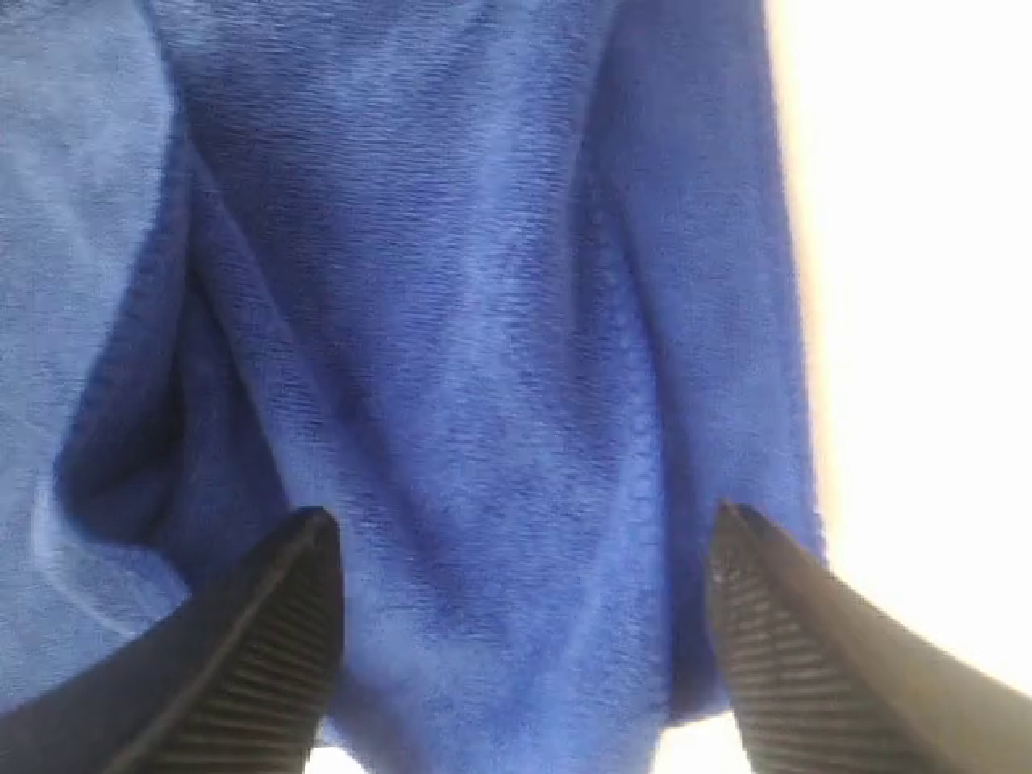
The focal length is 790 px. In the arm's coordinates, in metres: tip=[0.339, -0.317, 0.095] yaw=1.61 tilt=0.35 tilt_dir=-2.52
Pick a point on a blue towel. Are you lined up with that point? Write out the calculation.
Blue towel: pixel (431, 270)
Going straight down, the gripper lands at: (570, 480)
Gap right in the picture: about -0.032 m
Gap up in the picture: about 0.046 m
Picture right, in the arm's axes = (cos(yaw), sin(yaw)) = (cos(1.61), sin(1.61)) = (-0.039, 0.999)
Picture up, in the arm's axes = (-sin(yaw), cos(yaw)) = (-0.999, -0.039)
Move = gap right * picture right + gap up * picture up = -0.032 * (-0.039, 0.999) + 0.046 * (-0.999, -0.039) = (-0.045, -0.034) m
Target = tip + move = (0.339, -0.317) + (-0.045, -0.034) = (0.294, -0.351) m
Distance to move = sqrt((-0.045)^2 + (-0.034)^2) = 0.056 m
Lined up (within 0.02 m)? 0.056 >= 0.02, so no
